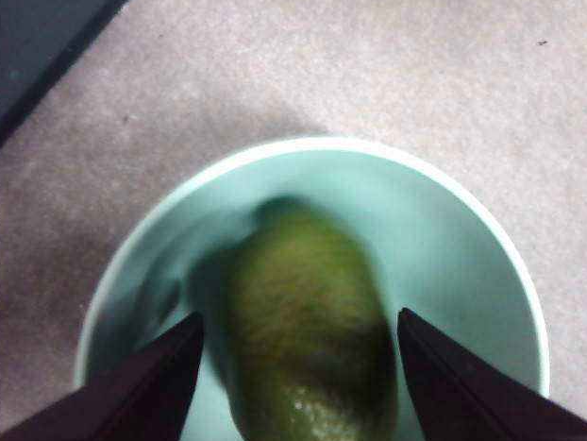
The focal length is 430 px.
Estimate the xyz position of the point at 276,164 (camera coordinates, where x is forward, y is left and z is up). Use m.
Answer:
(0.118, 0.005, 0.015)

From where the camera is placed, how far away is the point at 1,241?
0.153m

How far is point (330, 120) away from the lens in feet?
0.574

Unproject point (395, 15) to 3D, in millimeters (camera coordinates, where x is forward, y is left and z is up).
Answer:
(183, -44, 88)

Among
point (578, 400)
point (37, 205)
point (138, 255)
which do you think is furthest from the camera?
point (578, 400)

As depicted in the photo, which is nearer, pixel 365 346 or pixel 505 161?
pixel 365 346

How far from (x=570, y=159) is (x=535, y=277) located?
2.20 inches

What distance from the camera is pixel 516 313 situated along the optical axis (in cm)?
12.0

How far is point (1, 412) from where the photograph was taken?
0.149m

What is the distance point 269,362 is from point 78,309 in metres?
0.086

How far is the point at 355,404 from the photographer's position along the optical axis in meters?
0.103

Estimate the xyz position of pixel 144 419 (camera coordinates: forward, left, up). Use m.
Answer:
(0.087, 0.030, -0.040)

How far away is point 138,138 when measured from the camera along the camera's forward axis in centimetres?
16.3

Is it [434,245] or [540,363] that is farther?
[434,245]

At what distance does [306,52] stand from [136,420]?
146mm

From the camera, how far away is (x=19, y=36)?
158 mm

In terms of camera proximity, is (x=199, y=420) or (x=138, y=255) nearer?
(x=138, y=255)

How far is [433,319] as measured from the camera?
14.9cm

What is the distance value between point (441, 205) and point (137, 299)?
9.0 centimetres

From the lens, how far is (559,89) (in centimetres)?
19.2

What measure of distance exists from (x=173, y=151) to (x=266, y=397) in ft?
0.328

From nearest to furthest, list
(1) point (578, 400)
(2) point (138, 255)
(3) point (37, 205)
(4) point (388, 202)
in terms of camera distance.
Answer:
(2) point (138, 255) < (4) point (388, 202) < (3) point (37, 205) < (1) point (578, 400)

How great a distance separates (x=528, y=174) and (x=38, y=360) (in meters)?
0.206
